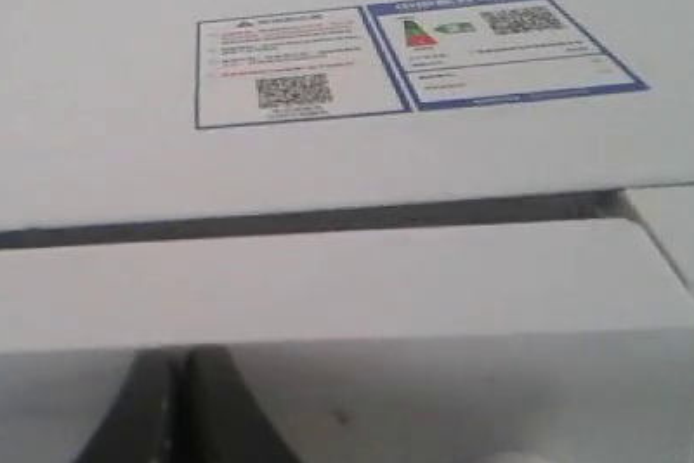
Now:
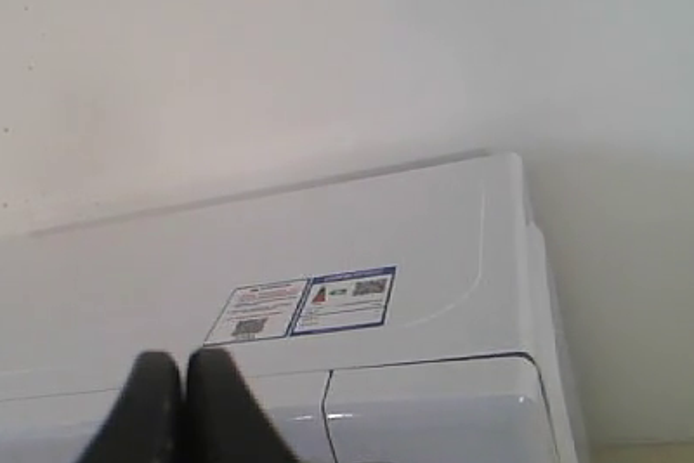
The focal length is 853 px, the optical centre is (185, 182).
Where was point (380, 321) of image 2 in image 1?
[633, 81]
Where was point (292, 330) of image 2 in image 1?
[413, 98]
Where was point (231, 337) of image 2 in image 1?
[262, 111]
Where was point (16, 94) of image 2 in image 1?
out of view
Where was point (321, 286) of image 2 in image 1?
[403, 19]
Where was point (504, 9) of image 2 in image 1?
out of view
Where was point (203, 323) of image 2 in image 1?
[166, 83]
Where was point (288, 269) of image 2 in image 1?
out of view
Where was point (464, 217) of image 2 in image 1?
out of view
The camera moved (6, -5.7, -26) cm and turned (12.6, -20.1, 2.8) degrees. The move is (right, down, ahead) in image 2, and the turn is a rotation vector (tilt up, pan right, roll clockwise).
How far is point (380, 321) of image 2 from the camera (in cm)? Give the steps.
Same point in image 1: (633, 81)
Lens distortion: small
Without the rotation = (633, 81) rotated by (-12.6, 20.1, -2.8) degrees = (1118, 232)
Shift in x = 1118 - 380 = 738 px
Pixels from centre = 1118 - 185 = 933 px
Depth = (focal length * move right - pixels from centre * move ahead) / shift = (853 * 6 - 933 * (-26)) / 738 = (5118 - (-24258)) / 738 = 29376 / 738 = 39.8 cm
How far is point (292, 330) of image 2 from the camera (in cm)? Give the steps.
Same point in image 1: (413, 98)
Lens distortion: small
Without the rotation = (413, 98) rotated by (-12.6, 20.1, -2.8) degrees = (785, 269)
Shift in x = 785 - 292 = 493 px
Pixels from centre = 785 - 185 = 600 px
Depth = (focal length * move right - pixels from centre * move ahead) / shift = (853 * 6 - 600 * (-26)) / 493 = (5118 - (-15600)) / 493 = 20718 / 493 = 42.0 cm
